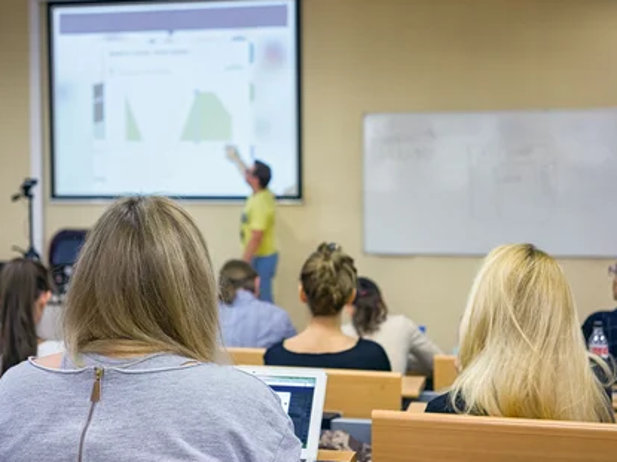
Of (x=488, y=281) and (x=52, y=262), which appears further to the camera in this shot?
(x=52, y=262)

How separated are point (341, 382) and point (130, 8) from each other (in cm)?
494

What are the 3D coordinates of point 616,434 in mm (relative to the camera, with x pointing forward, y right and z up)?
(1716, 660, -436)

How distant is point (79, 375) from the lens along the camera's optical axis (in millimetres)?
1308

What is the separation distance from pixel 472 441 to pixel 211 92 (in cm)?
505

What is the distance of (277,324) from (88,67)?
3951mm

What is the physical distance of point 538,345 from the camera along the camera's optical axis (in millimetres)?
1863

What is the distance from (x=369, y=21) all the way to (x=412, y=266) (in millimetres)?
1932

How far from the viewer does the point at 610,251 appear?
5845 mm

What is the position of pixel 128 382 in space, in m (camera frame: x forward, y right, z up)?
(1.29, -0.29, -0.24)

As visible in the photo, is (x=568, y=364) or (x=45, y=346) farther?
(x=45, y=346)

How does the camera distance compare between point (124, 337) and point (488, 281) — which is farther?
point (488, 281)

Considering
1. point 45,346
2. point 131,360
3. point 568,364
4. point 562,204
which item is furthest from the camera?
point 562,204

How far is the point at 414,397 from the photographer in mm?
2824

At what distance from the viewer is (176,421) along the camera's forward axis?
127 centimetres

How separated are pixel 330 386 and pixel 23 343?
114 centimetres

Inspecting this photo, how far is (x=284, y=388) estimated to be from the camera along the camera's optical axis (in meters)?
1.90

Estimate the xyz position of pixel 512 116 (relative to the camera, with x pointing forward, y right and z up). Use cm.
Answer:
(593, 153, 86)

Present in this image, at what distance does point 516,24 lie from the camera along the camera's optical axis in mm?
5886

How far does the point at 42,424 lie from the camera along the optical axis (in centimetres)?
129

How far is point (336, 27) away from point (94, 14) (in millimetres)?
2077

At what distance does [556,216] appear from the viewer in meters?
5.90

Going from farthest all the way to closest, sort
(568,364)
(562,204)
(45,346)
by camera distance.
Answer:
(562,204) → (45,346) → (568,364)
